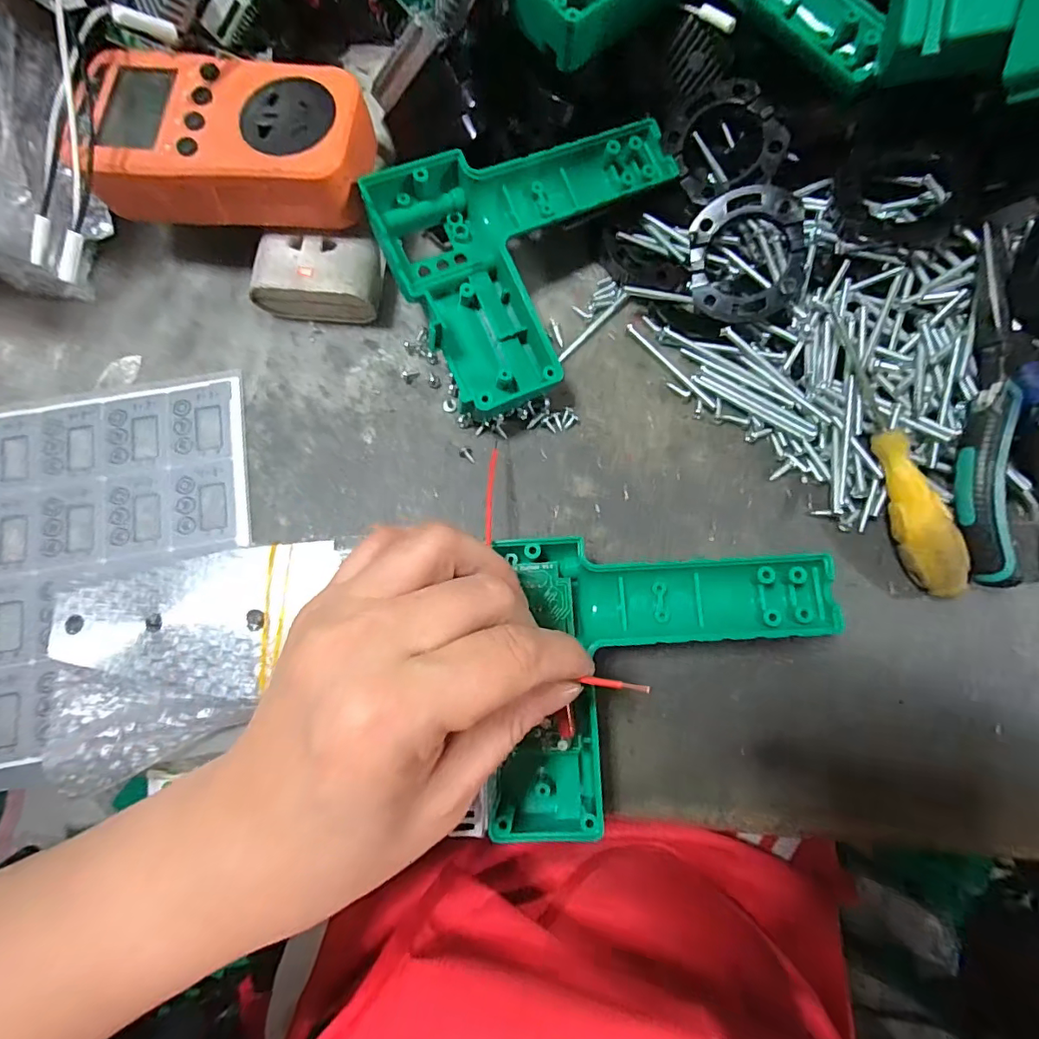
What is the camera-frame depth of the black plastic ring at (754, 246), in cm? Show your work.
Opposite edges: (747, 185), (747, 324)
Real size across the view ≈ 6.6 cm
Size in the image = 324 - 185 = 139 px
Focal length ≈ 510 px
Depth = focal length * real size / size in the image = 510 * 6.6 / 139 = 24.2 cm
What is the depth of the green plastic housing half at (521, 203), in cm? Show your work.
Opposite edges: (405, 300), (678, 170)
Real size across the view ≈ 14.8 cm
Size in the image = sqrt((678 - 405)^2 + (300 - 170)^2) = 302 px
Depth = focal length * real size / size in the image = 510 * 14.8 / 302 = 25.0 cm
